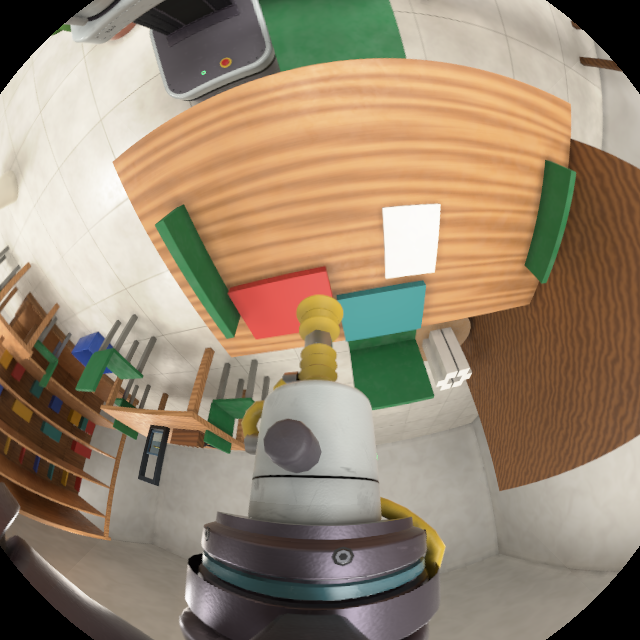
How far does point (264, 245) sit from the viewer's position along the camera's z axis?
1.948 feet

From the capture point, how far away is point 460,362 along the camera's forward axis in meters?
1.17

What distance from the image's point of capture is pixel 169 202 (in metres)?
0.47

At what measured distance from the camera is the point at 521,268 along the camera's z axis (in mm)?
634

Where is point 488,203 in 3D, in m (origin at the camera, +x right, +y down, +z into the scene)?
(0.473, -0.327, 0.487)

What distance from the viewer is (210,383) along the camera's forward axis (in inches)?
99.33

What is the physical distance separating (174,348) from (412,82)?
254.4cm

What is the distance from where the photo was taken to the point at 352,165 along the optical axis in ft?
1.48

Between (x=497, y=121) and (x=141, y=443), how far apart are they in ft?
25.64

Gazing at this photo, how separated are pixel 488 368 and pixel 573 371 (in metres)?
0.73

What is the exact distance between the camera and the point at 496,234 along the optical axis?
0.55 m

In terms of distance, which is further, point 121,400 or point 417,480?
point 417,480

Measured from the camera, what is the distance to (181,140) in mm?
368

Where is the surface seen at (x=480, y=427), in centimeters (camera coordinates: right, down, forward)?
(345.3, 231.3, 389.2)

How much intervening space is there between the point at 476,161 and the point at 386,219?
30.4cm

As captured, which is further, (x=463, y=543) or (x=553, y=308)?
(x=463, y=543)

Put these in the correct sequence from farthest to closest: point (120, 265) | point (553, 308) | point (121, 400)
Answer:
point (121, 400) → point (120, 265) → point (553, 308)

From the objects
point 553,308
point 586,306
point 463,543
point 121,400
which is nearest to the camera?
point 586,306

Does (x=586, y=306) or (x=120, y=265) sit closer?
(x=586, y=306)

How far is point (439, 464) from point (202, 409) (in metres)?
4.75

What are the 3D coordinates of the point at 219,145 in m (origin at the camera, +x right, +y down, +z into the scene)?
(-0.226, -0.392, 0.395)

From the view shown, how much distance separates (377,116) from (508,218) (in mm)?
490

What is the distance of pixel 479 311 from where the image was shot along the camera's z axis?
0.79 metres
